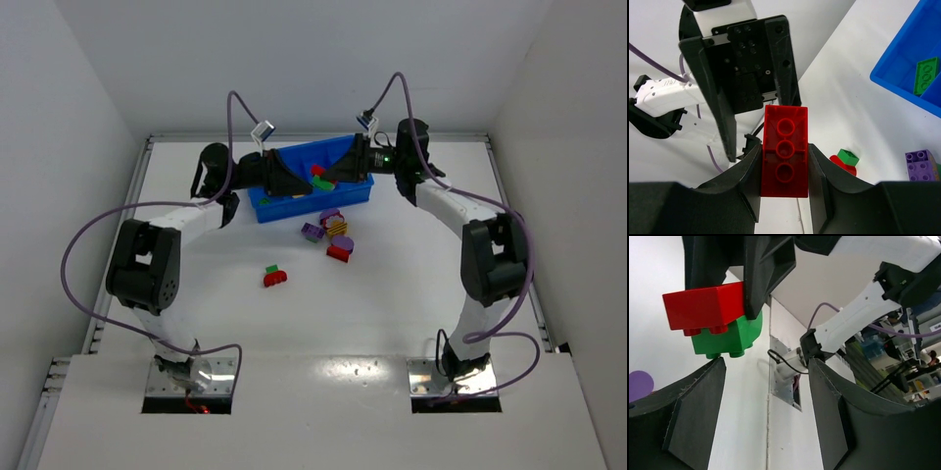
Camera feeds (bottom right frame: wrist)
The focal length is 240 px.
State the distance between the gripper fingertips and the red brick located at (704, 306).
Measured from the fingertips, the red brick located at (704, 306) is 54 mm away.
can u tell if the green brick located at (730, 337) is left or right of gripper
The green brick located at (730, 337) is positioned to the gripper's left.
